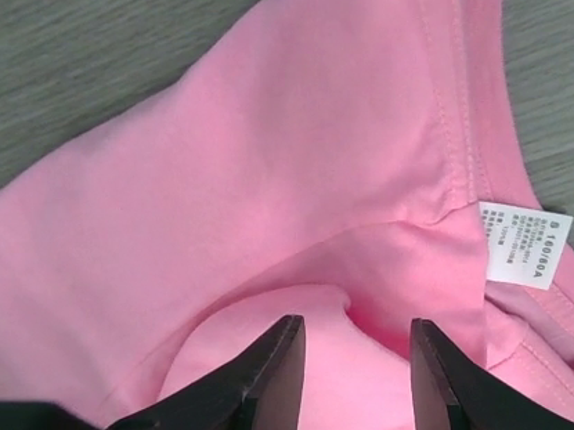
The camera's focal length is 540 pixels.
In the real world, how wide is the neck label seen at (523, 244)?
~0.029 m.
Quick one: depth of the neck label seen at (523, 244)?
~0.200 m.
